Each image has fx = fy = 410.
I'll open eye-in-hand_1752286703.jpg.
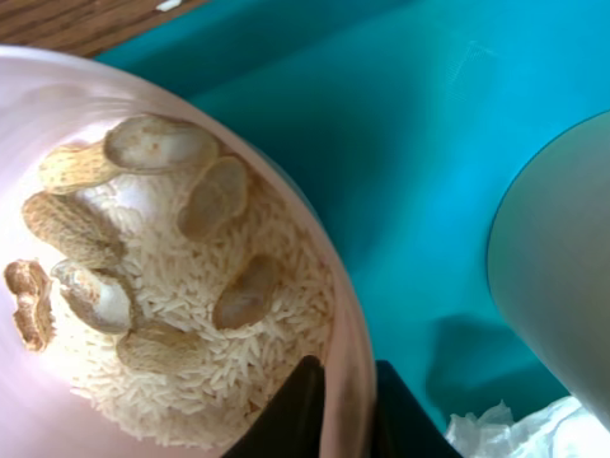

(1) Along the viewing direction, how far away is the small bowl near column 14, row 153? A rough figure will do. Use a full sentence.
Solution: The small bowl near column 14, row 153 sits 10 cm from the camera.
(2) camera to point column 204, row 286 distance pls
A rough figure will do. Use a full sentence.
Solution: The camera sees point column 204, row 286 at a depth of 11 cm.
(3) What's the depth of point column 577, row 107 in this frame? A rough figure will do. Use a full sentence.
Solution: From where the picture was taken, point column 577, row 107 is about 10 cm away.
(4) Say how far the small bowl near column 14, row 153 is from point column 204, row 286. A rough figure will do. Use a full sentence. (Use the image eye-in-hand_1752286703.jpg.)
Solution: The real-world distance between the small bowl near column 14, row 153 and point column 204, row 286 is approximately 5 cm.
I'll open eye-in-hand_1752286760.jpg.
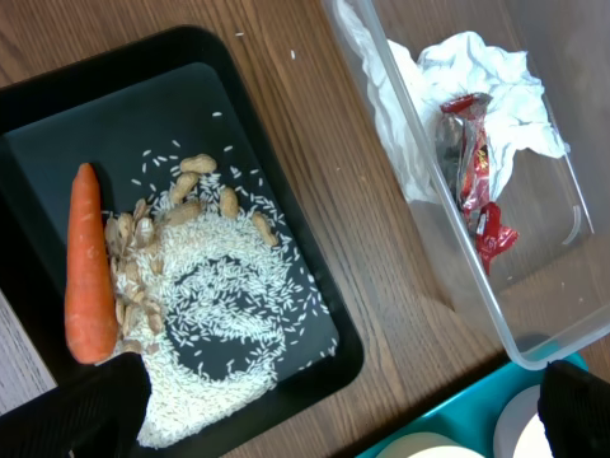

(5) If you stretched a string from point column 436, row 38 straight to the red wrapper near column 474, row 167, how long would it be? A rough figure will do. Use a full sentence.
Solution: Measured in 3D, the distance from point column 436, row 38 to the red wrapper near column 474, row 167 is 12 cm.
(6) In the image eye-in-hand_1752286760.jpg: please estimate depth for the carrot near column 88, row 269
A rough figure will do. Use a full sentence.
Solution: The camera is separated from the carrot near column 88, row 269 by 29 cm.
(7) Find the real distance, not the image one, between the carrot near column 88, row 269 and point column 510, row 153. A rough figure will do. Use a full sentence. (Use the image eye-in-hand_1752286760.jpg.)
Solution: The distance from the carrot near column 88, row 269 to point column 510, row 153 is 33 cm.
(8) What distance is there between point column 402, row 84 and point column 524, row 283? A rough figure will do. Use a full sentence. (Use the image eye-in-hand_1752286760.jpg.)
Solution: The estimated distance from point column 524, row 283 to point column 402, row 84 is 23 cm.
